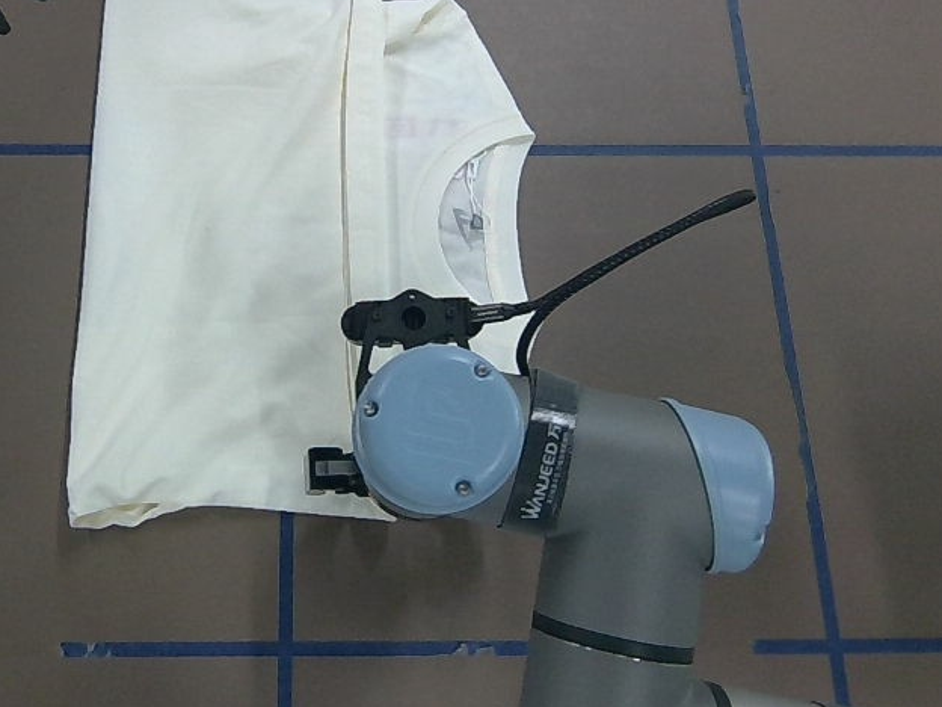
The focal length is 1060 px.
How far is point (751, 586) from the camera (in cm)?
77.6
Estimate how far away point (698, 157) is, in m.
0.900
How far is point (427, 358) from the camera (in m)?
0.482
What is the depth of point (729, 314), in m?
0.854
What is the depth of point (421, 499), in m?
0.473
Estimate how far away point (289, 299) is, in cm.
84.4
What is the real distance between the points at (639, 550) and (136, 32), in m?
0.637
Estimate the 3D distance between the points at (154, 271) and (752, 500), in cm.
50.0
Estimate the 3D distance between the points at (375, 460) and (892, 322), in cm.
58.1
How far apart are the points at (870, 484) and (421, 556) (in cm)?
34.8
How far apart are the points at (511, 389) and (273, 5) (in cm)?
56.5
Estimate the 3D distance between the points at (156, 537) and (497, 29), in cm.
52.4
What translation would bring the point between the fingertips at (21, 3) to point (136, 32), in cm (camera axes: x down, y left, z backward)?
-1.6, -5.6, -16.0
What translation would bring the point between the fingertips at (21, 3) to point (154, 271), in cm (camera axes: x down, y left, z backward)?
19.3, -8.4, -7.8
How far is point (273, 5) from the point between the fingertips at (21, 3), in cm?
25.6
